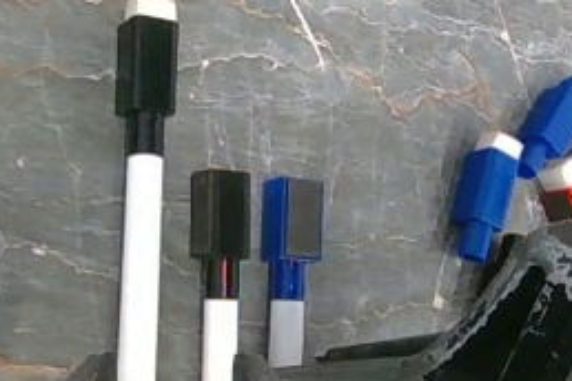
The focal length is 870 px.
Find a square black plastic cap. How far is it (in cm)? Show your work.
Pixel: (220, 233)
Edges: (220, 169), (220, 258)
Span in the image = 258 - 169 = 89 px
Physical span ~ 2.3 cm
Depth = focal length * physical span / span in the image = 870 * 2.3 / 89 = 22.5 cm
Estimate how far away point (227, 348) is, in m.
0.224
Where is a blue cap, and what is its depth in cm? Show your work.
Pixel: (293, 200)
Edges: (292, 178), (292, 297)
Span in the image = 297 - 178 = 119 px
Physical span ~ 3.2 cm
Depth = focal length * physical span / span in the image = 870 * 3.2 / 119 = 23.4 cm
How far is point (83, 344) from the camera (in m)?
0.215
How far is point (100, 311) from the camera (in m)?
0.217
